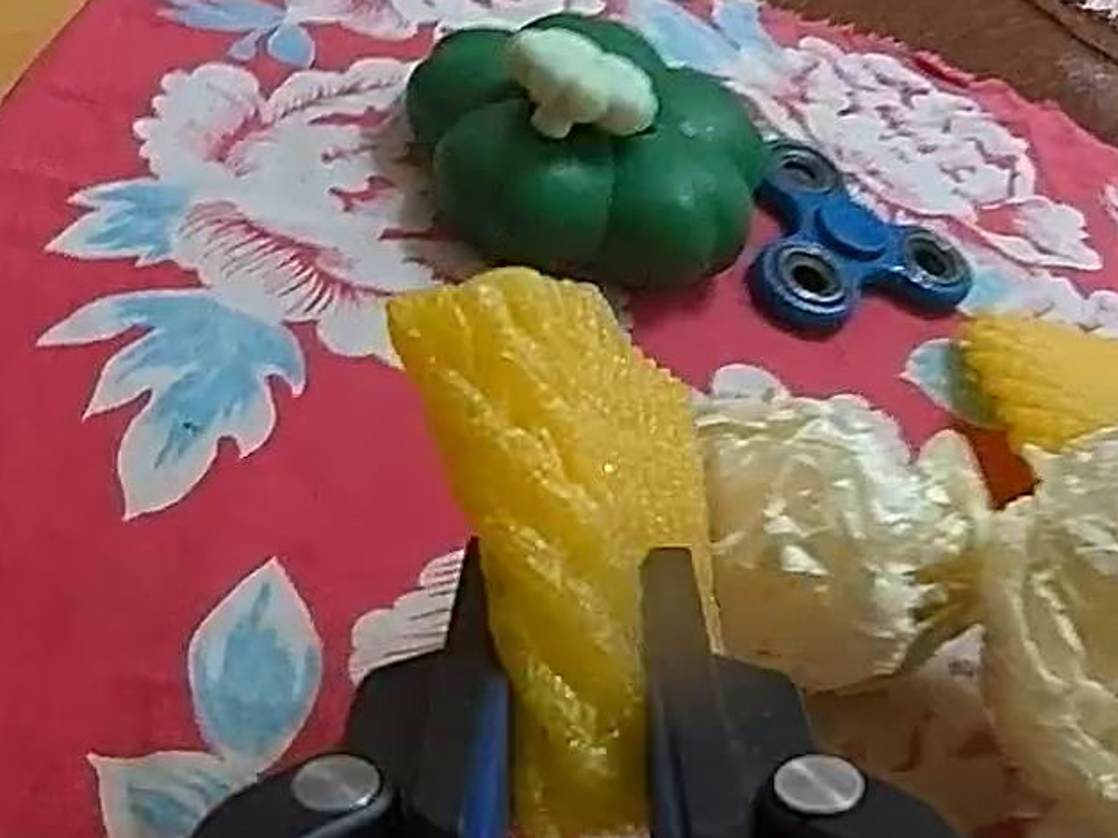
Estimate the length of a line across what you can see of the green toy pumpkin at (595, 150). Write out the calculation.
Physical size ~ 8.8 cm
Opposite edges: (409, 110), (754, 185)
Apparent size = sqrt((754 - 409)**2 + (185 - 110)**2) = 353 px
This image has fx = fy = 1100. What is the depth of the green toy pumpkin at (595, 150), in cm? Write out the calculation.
Distance from the camera = focal length * physical size / apparent size = 1100 * 8.8 / 353 = 27.4 cm
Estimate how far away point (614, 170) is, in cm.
25.4
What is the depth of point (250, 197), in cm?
25.1
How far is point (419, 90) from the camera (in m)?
0.269
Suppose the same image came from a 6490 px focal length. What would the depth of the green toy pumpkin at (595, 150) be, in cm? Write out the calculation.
Distance from the camera = focal length * physical size / apparent size = 6490 * 8.8 / 353 = 161.8 cm
